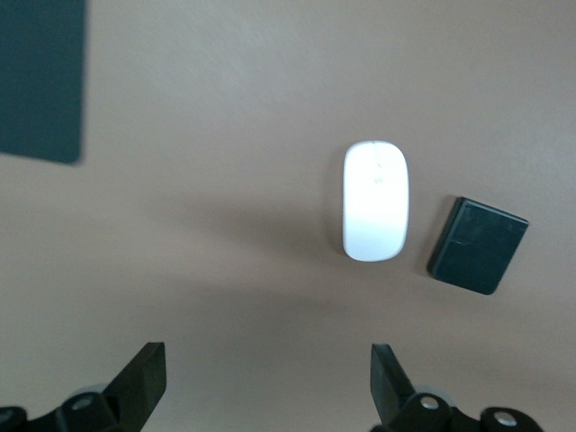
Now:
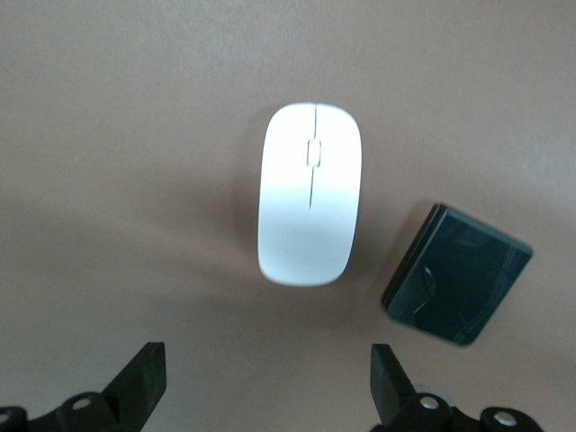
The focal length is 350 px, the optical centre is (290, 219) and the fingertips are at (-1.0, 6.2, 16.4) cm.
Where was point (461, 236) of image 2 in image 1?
[477, 217]
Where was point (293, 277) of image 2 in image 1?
[369, 256]
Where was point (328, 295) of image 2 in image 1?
[390, 267]
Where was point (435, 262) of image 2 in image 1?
[462, 236]
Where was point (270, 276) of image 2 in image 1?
[354, 257]
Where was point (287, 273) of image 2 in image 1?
[364, 253]
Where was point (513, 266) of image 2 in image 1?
[516, 234]
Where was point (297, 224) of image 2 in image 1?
[370, 219]
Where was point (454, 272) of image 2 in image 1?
[475, 242]
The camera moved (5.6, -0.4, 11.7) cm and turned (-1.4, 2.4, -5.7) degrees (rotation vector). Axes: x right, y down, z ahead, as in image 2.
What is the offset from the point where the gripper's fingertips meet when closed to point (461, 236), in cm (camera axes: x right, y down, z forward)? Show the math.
Same point in image 1: (477, 217)
Lens distortion: small
With the camera's turn undone = (477, 217) rotated by (1.4, -2.4, 5.7) degrees = (458, 226)
Parallax in y = 226 - 236 = -10 px
Pixels from centre = 226 - 219 = 7 px
Depth = (focal length * move down - pixels from centre * move ahead) / parallax = (350 * (-0.4) - 7 * 11.7) / (-10) = (-140 - 81.9) / (-10) = -221.9 / (-10) = 22.2 cm
Right of the camera = (x - centre x) * depth / focal length = (461 - 290) * 22.2 / 350 = 10.8 cm
Down from the camera = (y - centre y) * depth / focal length = (236 - 219) * 22.2 / 350 = 1.1 cm
Offset = (right, down, depth) - fingertips = (10.8, 1.1, 22.2) - (-1.0, 6.2, 16.4) = (11.8, -5.1, 5.8) cm
Between the fingers? no
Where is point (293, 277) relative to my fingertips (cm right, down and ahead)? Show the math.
Same point in image 1: (369, 256)
Lens distortion: small
With the camera's turn undone = (369, 256) rotated by (1.4, -2.4, 5.7) degrees = (350, 254)
Parallax in x = 350 - 293 = 57 px
Pixels from centre = 350 - 290 = 60 px
Depth = (focal length * move right - pixels from centre * move ahead) / parallax = (350 * 5.6 - 60 * 11.7) / 57 = (1960 - 702) / 57 = 1258 / 57 = 22.1 cm
Right of the camera = (x - centre x) * depth / focal length = (293 - 290) * 22.1 / 350 = 0.2 cm
Down from the camera = (y - centre y) * depth / focal length = (277 - 219) * 22.1 / 350 = 3.7 cm
Offset = (right, down, depth) - fingertips = (0.2, 3.7, 22.1) - (-1.0, 6.2, 16.4) = (1.2, -2.5, 5.7) cm
Between the fingers? no
